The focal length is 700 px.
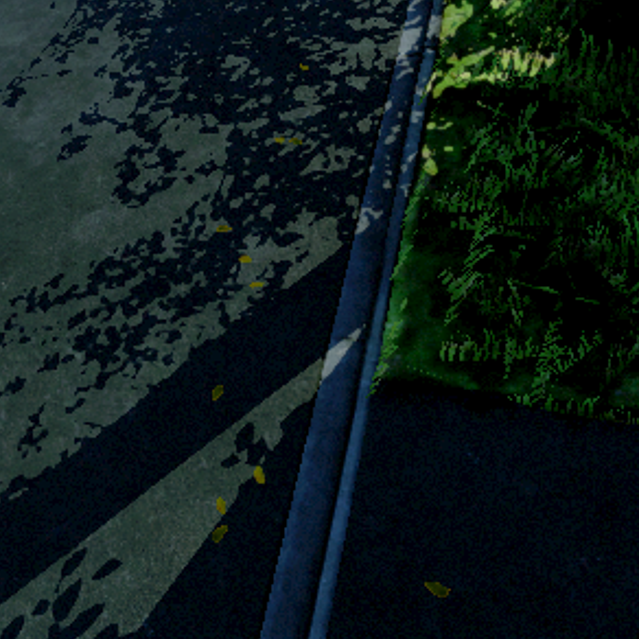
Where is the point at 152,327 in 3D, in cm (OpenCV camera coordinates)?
(-114, 4, 457)

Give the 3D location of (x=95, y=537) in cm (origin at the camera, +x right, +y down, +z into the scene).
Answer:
(-127, 121, 382)

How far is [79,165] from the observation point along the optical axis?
558cm

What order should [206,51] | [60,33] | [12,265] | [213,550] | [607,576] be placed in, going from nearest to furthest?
[607,576] < [213,550] < [12,265] < [206,51] < [60,33]

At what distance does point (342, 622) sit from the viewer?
138 inches

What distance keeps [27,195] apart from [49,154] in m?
0.49

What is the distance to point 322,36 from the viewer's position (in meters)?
6.15

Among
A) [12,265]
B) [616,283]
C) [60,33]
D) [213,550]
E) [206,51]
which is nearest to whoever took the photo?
[213,550]

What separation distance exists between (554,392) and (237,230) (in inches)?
90.2

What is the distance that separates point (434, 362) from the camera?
4.24m

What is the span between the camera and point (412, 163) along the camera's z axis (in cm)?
512

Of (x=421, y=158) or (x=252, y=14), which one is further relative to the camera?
(x=252, y=14)

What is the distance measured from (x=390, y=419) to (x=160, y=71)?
13.1 ft

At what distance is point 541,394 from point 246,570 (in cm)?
179

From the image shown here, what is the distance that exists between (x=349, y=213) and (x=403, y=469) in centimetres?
190

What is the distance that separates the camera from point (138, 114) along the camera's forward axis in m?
5.85

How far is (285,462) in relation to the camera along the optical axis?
4.00m

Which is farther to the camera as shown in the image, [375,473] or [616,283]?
[616,283]

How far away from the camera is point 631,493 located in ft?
12.0

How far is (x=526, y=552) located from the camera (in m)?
3.58

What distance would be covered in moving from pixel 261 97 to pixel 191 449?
3149mm

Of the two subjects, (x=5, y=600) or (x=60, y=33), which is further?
(x=60, y=33)

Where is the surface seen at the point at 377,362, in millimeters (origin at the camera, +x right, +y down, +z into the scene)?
(305, 239, 4294)
